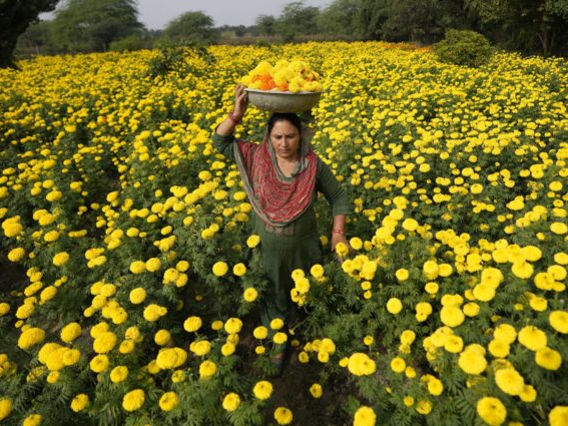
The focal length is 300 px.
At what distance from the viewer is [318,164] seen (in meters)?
2.24

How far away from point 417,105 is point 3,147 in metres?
7.73

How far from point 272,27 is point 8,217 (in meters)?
51.0

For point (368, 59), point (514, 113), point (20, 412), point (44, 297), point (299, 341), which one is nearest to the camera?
point (20, 412)

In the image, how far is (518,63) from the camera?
10.1 m

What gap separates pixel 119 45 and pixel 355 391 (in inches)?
960

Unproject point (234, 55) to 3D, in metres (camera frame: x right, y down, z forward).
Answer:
(-2.35, -7.48, 14.41)

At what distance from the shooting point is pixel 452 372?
4.93 feet

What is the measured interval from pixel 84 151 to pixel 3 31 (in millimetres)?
13675

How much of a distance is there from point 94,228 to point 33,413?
2983mm

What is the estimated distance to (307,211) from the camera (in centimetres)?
225

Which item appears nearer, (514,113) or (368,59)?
(514,113)

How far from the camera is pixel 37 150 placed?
500cm

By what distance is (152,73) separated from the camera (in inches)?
356

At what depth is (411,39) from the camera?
25.6 metres

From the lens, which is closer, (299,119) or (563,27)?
(299,119)

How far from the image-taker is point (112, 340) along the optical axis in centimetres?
165

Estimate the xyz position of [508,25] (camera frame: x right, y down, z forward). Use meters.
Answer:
(12.19, -10.21, 17.10)

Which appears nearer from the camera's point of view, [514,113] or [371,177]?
[371,177]

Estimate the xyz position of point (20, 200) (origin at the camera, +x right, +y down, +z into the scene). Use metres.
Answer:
(-3.32, -0.15, 3.71)

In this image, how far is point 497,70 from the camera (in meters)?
8.94

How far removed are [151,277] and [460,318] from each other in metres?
1.96

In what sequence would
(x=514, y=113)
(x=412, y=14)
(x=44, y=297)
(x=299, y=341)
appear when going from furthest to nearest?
1. (x=412, y=14)
2. (x=514, y=113)
3. (x=299, y=341)
4. (x=44, y=297)
